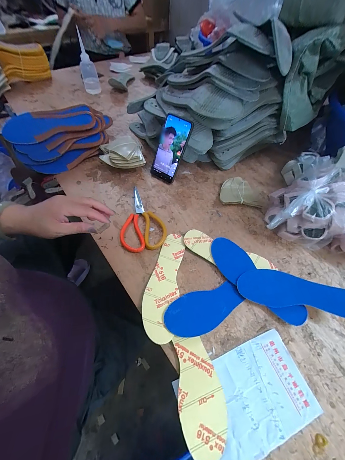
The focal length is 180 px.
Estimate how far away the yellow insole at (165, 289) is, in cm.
36.9
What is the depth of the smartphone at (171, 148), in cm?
48.5
